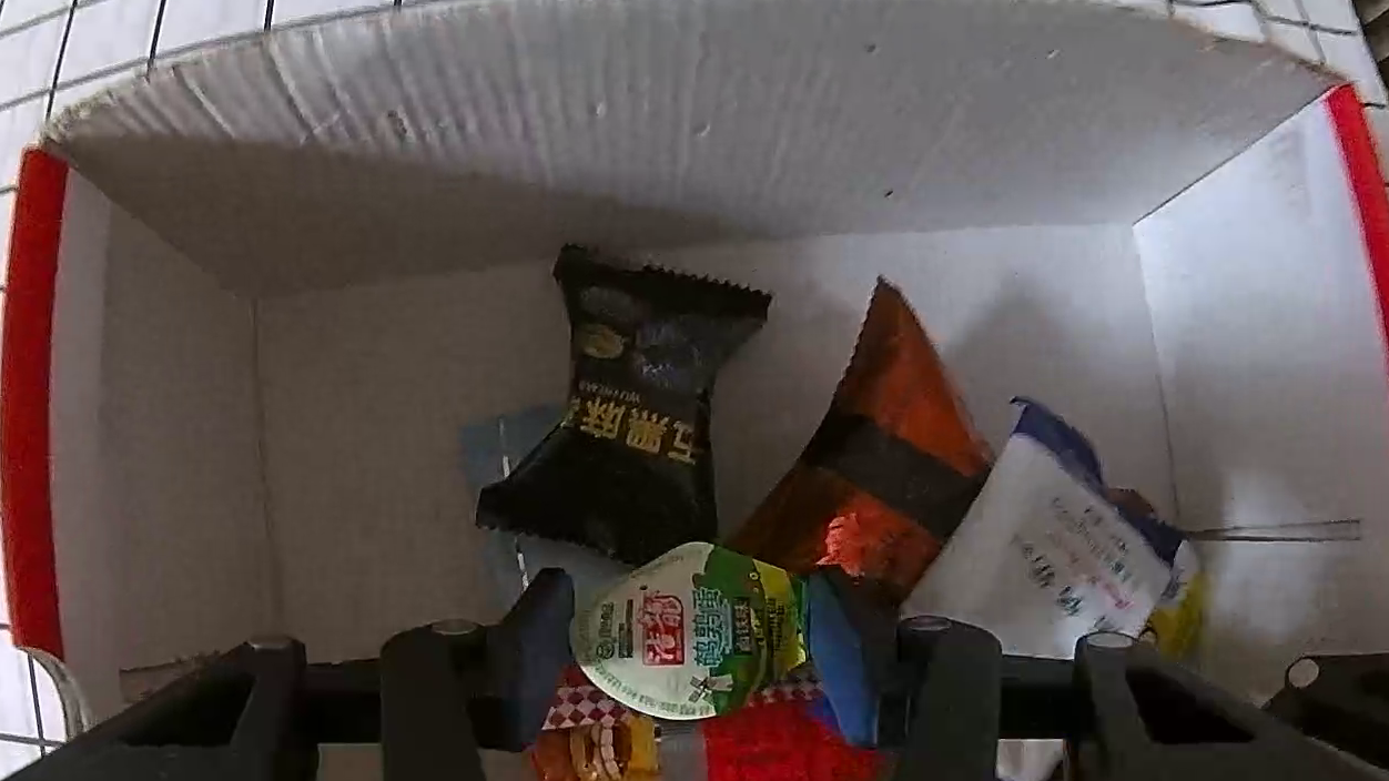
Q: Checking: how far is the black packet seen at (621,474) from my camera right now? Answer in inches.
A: 7 inches
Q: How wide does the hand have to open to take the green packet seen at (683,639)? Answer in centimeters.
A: 4 centimeters
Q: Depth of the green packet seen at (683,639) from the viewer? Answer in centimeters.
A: 14 centimeters
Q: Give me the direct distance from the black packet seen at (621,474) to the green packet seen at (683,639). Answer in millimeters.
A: 46 millimeters
